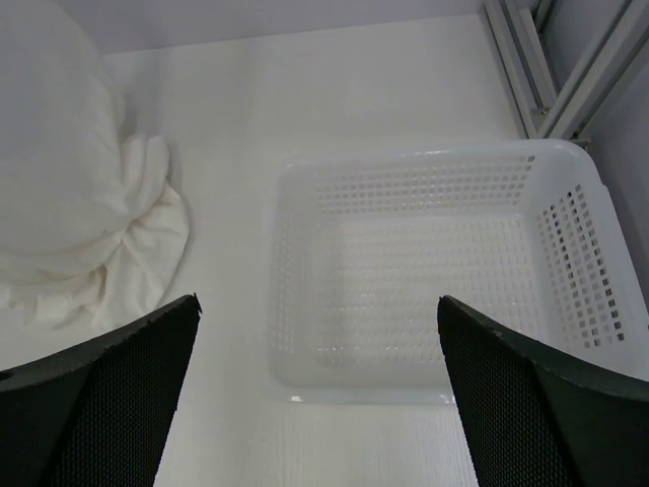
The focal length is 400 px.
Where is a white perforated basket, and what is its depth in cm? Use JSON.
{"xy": [503, 227], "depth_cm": 49.9}
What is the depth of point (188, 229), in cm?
54.7
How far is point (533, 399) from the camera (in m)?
0.08
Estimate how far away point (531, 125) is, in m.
0.52
